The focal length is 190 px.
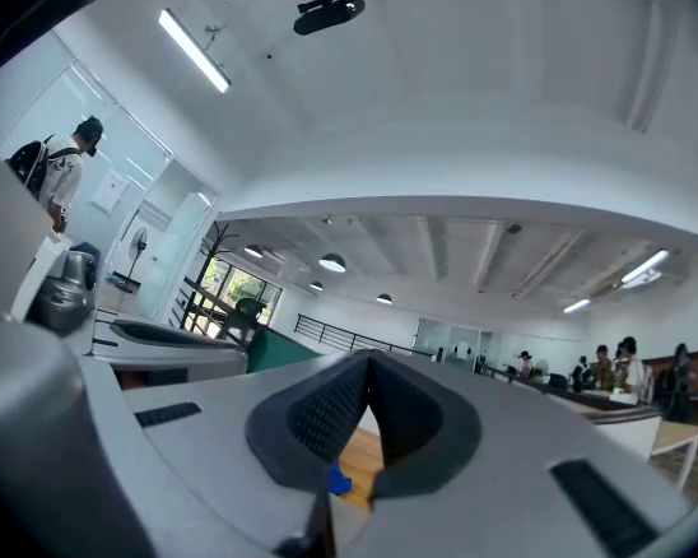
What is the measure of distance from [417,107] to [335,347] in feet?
20.49

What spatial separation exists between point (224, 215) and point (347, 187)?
7.339 feet

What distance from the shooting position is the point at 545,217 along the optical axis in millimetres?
779

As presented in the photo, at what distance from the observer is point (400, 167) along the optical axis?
1.26 meters

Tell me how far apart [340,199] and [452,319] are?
494.4 cm

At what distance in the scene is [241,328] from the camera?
132.3 centimetres

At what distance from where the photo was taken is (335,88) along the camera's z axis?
5.692 ft

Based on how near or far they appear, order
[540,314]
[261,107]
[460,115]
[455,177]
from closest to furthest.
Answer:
[455,177] < [460,115] < [261,107] < [540,314]

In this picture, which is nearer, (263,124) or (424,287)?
(263,124)

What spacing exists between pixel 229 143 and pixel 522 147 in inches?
152.37

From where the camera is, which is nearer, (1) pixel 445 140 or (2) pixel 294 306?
(1) pixel 445 140

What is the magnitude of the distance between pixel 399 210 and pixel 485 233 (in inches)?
106.68

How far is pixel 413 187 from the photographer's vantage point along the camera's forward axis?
3.737 feet

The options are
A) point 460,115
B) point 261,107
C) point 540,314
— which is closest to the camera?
point 460,115

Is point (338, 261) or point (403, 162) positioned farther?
point (338, 261)

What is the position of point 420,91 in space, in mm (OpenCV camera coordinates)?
(755, -2072, 1455)

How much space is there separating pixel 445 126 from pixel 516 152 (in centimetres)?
66.3

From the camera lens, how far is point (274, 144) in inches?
108.73

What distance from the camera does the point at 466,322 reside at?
186.29 inches

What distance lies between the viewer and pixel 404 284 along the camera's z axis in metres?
5.88

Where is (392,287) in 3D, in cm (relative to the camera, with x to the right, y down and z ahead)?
(139.7, 27.6, 602.8)

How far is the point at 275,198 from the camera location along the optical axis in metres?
1.95

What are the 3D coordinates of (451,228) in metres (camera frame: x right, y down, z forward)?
(1.935, -0.935, 3.240)
